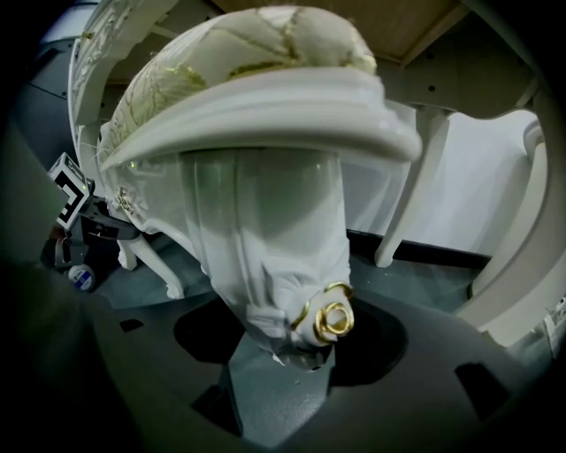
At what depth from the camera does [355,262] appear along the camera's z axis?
47.1 cm

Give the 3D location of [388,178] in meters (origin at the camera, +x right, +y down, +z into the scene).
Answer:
(0.336, -0.148, 0.362)

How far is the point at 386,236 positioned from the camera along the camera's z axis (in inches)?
15.87

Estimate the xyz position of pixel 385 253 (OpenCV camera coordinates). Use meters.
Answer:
(0.360, 0.109, 0.413)

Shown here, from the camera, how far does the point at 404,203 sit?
0.32 meters

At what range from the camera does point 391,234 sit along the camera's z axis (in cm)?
37.8

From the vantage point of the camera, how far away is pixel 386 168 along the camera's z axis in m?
0.35

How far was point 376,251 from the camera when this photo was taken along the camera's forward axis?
0.47 m

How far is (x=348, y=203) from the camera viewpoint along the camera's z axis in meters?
0.46

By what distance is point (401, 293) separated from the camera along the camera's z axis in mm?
345

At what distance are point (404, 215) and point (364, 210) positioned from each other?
145 millimetres

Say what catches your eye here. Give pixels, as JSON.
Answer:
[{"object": "slim table leg", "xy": [412, 191]}]
